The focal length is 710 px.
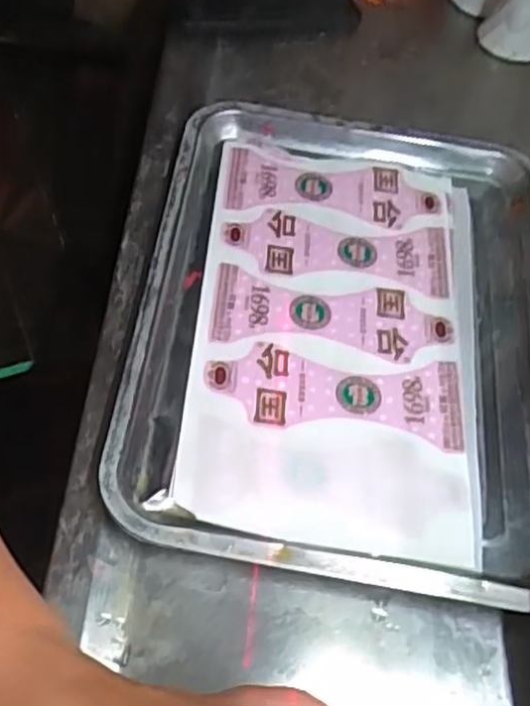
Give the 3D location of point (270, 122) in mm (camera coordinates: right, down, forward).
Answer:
(1, -169, 555)

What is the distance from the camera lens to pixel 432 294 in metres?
0.492

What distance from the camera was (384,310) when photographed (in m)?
0.478

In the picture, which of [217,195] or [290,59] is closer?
[217,195]

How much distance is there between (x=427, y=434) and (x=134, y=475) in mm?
172

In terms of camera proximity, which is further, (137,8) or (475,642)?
(137,8)

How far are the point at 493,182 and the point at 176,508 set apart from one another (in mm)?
351

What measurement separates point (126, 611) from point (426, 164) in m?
0.392

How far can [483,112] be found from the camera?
24.68 inches

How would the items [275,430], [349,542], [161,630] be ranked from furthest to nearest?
[275,430], [349,542], [161,630]

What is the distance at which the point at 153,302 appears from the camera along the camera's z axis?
1.398ft

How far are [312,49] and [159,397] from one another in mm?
389

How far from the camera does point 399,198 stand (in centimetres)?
53.8

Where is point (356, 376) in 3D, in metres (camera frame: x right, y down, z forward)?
(0.054, 0.017, 0.442)

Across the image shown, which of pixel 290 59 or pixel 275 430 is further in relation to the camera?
pixel 290 59

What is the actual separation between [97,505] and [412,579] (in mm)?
164

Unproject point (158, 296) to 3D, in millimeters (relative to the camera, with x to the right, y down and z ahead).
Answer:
(-66, -32, 431)

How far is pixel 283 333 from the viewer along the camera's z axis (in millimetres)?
453

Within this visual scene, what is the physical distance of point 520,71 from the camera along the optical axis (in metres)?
0.648

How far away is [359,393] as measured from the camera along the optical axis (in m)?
0.432

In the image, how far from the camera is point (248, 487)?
37.8 cm

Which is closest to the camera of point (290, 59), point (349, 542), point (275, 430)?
point (349, 542)

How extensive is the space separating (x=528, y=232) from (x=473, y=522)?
0.730 feet
